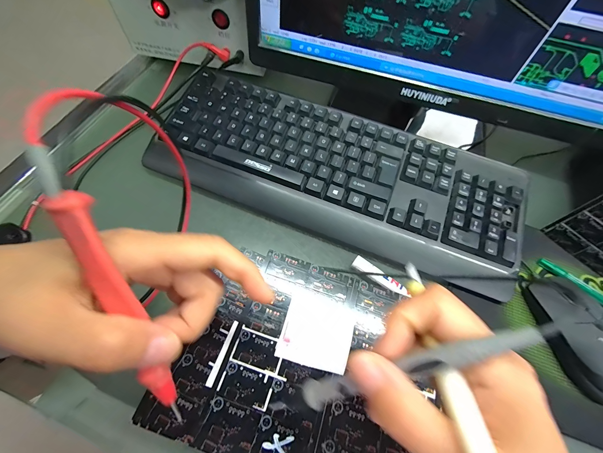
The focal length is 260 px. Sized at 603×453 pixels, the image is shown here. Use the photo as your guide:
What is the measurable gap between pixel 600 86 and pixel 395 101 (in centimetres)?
20.7

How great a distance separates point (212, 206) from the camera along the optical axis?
303mm

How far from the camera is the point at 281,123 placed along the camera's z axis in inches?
12.72

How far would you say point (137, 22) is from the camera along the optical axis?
0.35m

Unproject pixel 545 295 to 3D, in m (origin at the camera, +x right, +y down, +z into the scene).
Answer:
(0.245, 0.069, 0.264)

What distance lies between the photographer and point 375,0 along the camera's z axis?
256 millimetres

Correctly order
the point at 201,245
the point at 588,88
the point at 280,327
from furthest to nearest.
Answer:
the point at 588,88 → the point at 280,327 → the point at 201,245

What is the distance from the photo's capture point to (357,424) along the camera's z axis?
19.2 cm

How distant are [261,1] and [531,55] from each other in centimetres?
27.8

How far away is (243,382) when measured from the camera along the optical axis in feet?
0.65

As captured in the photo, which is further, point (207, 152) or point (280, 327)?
point (207, 152)

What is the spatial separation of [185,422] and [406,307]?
0.17 meters

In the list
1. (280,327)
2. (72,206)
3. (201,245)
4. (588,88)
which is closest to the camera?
(72,206)

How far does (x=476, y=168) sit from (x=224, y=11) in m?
0.36

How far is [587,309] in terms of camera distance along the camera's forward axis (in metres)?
0.25

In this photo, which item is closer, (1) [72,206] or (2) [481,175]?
(1) [72,206]

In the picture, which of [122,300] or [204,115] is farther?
[204,115]

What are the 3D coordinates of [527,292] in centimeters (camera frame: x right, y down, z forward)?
(23.8, 7.0, 27.7)

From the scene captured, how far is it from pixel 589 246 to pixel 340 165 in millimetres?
289

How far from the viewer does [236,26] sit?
34.6 centimetres

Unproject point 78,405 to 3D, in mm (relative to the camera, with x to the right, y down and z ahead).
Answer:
(-189, 152, 223)

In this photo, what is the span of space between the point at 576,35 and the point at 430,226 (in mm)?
206

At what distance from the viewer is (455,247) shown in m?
0.28
